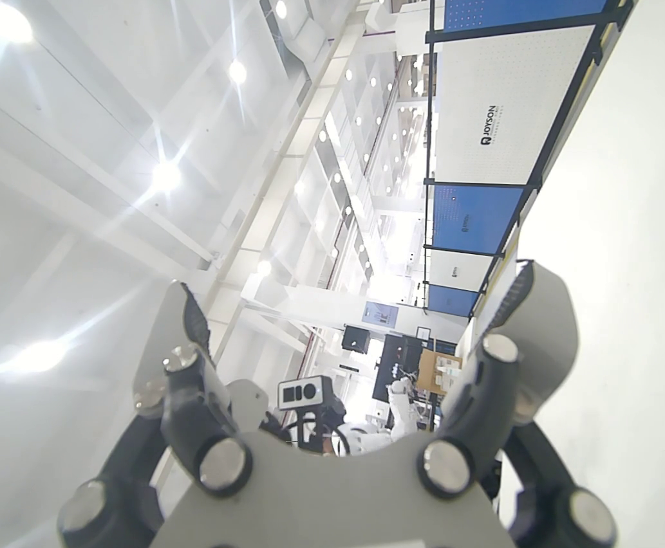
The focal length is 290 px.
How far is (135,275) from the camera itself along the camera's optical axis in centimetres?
341.3

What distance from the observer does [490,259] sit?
11.496 feet

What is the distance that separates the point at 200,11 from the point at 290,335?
14.643ft

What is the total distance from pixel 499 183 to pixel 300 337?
3876mm

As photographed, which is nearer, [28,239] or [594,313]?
[594,313]

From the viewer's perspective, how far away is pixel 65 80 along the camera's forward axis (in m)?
2.724

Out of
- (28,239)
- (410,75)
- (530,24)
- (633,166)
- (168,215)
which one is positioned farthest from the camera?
(410,75)

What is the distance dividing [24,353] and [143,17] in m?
3.449

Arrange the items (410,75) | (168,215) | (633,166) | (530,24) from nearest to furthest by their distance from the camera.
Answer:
1. (633,166)
2. (530,24)
3. (168,215)
4. (410,75)

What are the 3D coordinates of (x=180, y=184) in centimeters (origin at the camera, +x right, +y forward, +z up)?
(-179.3, 356.2, 108.0)

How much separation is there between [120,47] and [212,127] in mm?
1032

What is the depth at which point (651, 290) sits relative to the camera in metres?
0.190

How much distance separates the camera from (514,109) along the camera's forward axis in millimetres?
2089

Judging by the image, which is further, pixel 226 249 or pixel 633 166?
pixel 226 249

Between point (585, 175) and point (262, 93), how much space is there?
15.691 ft

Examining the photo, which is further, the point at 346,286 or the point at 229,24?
the point at 346,286

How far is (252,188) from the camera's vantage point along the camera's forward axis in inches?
166.67

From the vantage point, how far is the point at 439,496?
0.062 meters

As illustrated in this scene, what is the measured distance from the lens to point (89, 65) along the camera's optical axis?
281.3 centimetres

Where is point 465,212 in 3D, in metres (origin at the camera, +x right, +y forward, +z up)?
(1.523, 3.098, 0.705)

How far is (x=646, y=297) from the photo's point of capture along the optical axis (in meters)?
0.195

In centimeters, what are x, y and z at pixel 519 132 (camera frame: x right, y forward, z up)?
(157.6, 221.8, 119.3)

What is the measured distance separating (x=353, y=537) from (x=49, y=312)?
3.922m
